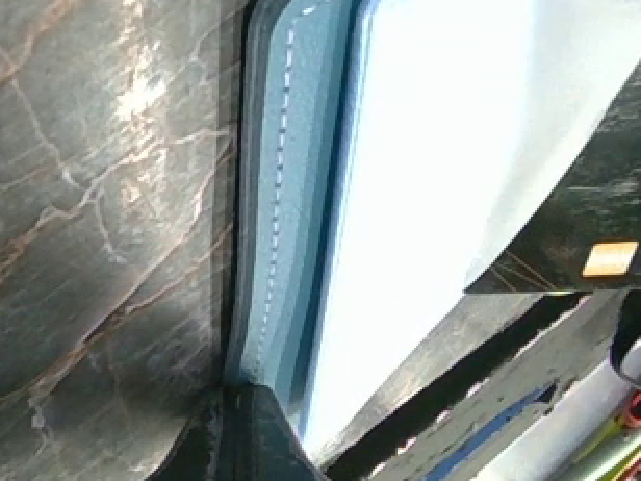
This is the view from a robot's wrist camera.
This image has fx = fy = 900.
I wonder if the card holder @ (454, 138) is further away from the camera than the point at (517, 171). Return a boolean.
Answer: False
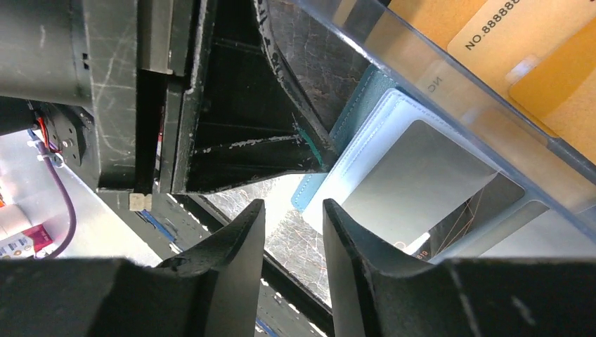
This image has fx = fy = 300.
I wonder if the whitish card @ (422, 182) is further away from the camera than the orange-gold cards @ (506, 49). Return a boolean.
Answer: True
